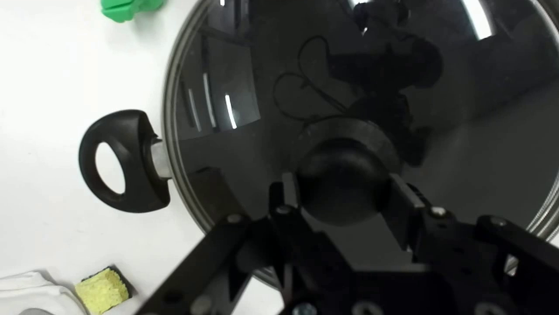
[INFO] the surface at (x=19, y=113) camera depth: 368 millimetres.
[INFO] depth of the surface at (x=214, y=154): 217 millimetres.
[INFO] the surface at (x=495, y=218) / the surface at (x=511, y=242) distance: 14 millimetres.
